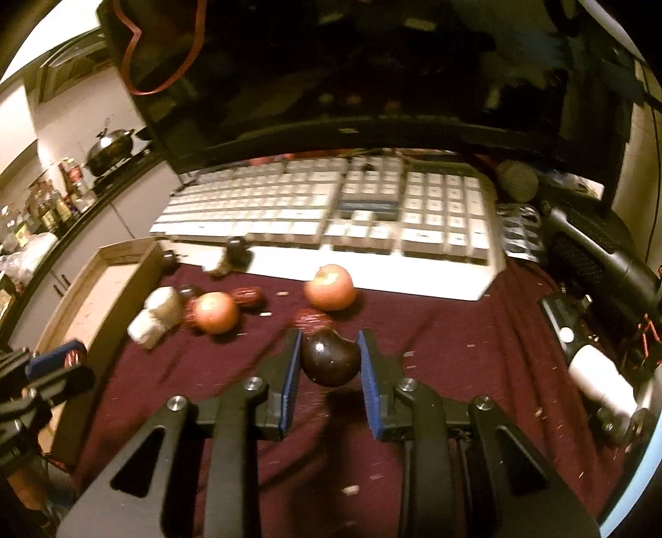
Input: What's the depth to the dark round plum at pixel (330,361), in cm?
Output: 10.5 centimeters.
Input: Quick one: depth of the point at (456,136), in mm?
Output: 222 millimeters.
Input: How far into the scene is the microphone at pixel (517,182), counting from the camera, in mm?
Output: 212 millimeters.
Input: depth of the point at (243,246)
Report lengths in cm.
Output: 23.3 centimeters.
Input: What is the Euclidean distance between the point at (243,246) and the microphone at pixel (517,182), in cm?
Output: 30.1 centimeters.
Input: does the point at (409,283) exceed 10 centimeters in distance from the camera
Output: Yes.
